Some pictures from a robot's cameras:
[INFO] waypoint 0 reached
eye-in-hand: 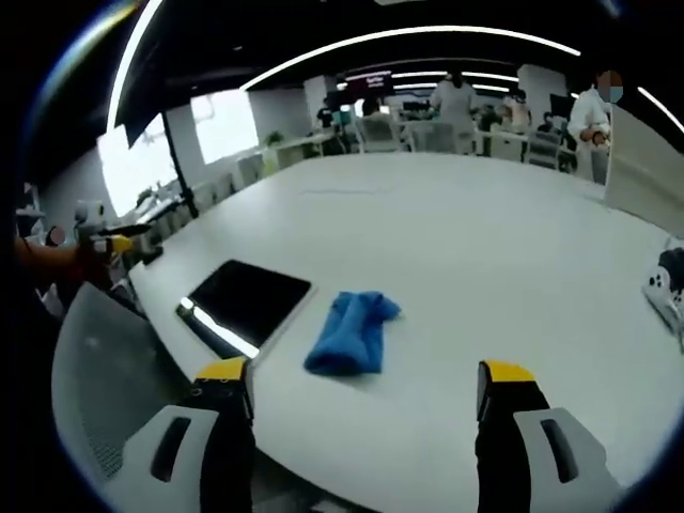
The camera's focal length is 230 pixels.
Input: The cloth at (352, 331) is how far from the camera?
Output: 7.6in
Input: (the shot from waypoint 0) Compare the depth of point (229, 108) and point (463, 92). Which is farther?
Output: point (229, 108)
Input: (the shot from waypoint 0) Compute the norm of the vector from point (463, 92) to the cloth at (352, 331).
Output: 101.6in
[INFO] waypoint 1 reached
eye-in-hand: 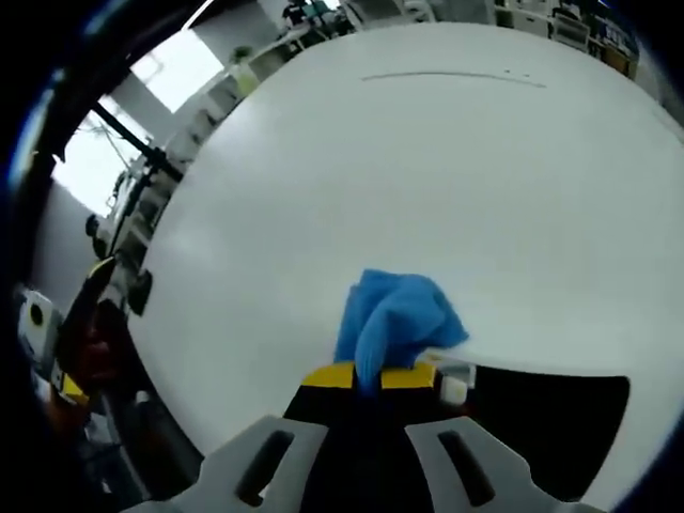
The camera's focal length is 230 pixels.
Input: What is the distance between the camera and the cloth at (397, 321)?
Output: 4.0in
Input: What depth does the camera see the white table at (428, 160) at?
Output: 7.0in
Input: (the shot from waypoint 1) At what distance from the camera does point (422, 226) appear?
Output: 6.2in
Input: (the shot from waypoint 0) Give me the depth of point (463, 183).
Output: 22.6in
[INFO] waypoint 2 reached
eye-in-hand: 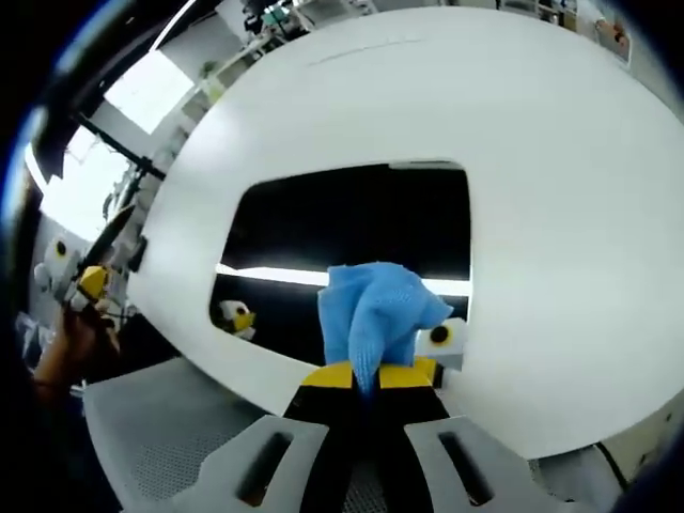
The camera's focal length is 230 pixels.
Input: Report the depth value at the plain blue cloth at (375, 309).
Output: 4.0in
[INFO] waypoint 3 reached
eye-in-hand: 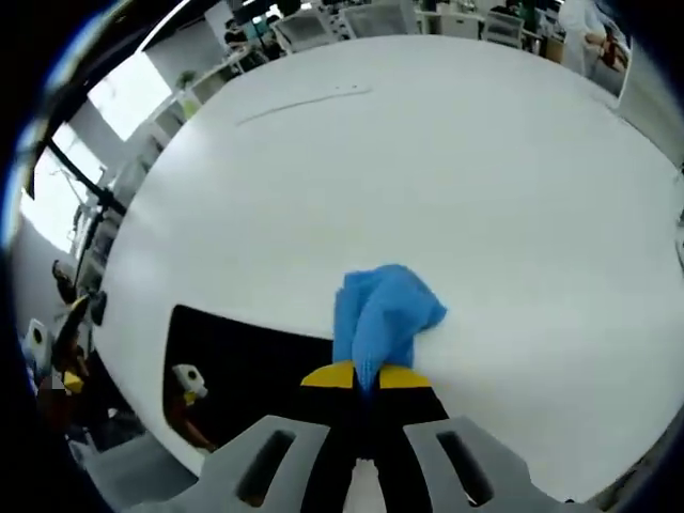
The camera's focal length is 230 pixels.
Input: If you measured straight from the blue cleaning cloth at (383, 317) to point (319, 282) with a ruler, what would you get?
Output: 3.4in
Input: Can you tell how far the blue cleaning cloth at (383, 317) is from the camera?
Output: 4.0in
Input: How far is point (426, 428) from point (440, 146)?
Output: 9.7in
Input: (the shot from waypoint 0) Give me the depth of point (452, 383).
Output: 6.7in
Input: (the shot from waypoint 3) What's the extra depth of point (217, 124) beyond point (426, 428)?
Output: 14.1in
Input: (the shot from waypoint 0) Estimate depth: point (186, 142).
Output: 129.9in
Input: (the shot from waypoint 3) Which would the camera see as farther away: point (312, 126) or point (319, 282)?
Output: point (312, 126)
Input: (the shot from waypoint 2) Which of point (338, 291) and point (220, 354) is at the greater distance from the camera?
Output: point (220, 354)
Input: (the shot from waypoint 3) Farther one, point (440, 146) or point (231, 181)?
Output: point (231, 181)
